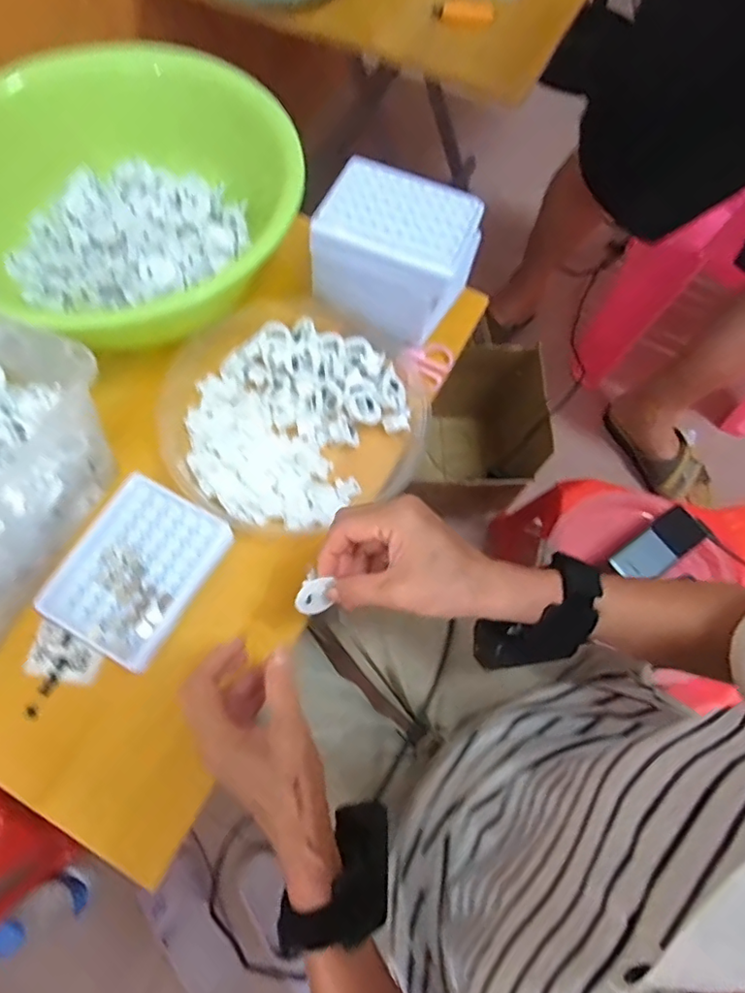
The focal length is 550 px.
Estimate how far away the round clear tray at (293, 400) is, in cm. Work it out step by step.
Edges: (156, 414), (427, 414)
Actual size ≈ 25.4 cm
Apparent size = 427 - 156 = 271 px
Distance from the camera = focal length * actual size / apparent size = 550 * 25.4 / 271 = 51.5 cm
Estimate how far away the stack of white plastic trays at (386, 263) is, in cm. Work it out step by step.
Edges: (310, 220), (469, 278)
Actual size ≈ 15.6 cm
Apparent size = sqrt((469 - 310)^2 + (278 - 220)^2) = 169 px
Distance from the camera = focal length * actual size / apparent size = 550 * 15.6 / 169 = 50.8 cm
